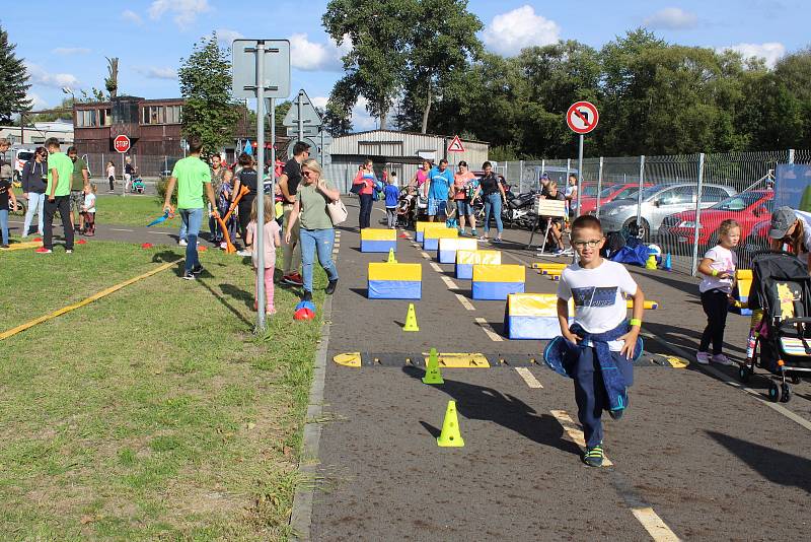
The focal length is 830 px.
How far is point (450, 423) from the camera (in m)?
5.727
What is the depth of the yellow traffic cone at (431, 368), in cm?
737.9
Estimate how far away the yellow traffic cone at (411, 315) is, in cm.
972.7
